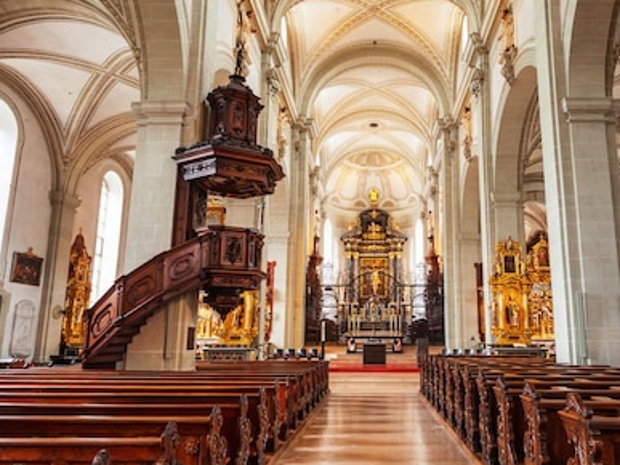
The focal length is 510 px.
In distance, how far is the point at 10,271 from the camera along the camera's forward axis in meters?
14.2

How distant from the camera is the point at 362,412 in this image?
7275mm

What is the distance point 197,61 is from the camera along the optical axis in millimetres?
8750

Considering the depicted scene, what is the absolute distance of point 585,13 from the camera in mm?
7323

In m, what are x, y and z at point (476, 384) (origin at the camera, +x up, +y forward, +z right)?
(-1.46, 4.73, 1.61)

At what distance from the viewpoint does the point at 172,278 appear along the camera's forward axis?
24.7 ft

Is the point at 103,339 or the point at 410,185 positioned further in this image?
the point at 410,185

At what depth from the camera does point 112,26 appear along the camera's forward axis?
36.4 ft

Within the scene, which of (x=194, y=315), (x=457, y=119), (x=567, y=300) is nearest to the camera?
(x=567, y=300)

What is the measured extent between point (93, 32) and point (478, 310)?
41.1 ft

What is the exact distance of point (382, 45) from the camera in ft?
62.7

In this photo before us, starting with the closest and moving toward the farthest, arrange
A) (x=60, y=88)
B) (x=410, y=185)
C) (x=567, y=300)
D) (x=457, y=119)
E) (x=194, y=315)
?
(x=567, y=300)
(x=194, y=315)
(x=60, y=88)
(x=457, y=119)
(x=410, y=185)

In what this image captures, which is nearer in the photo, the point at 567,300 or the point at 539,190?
the point at 567,300

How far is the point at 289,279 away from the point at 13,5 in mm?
9839

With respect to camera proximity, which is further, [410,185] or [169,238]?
[410,185]

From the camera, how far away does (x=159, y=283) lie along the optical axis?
24.7 ft

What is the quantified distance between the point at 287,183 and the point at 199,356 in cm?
707

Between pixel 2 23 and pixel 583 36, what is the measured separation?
36.4ft

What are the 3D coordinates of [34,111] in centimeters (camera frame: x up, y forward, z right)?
(323, 1492, -732)

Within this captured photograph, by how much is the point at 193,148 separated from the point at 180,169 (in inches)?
18.7

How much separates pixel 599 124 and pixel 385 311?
18.2 metres

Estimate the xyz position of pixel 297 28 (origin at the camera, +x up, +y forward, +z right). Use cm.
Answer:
(704, 1813, -37)

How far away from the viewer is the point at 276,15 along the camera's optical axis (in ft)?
46.9
